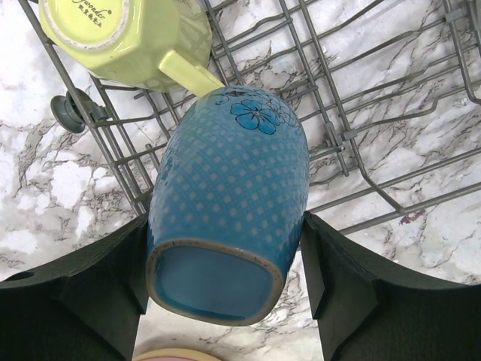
Putting the pale yellow mug at (149, 44) into the spot the blue mug at (229, 198) currently occupies means moving it which way in the image, left or right?
Options: right | left
Answer: right
Wedging a spacer between the pale yellow mug at (149, 44) and the blue mug at (229, 198), should it be placed just right or left of the blue mug at (229, 198) in the image?
Options: right | left
Answer: left
If a depth image from this camera shows near things brighter, would the blue mug at (229, 198) appear darker than the pale yellow mug at (149, 44)?
Options: no | yes
Answer: no
If the camera's view of one object were obstructed by the other after lining them up, which would be doing the obstructing, the blue mug at (229, 198) or the pale yellow mug at (149, 44)?
Options: the blue mug | the pale yellow mug
Answer: the blue mug
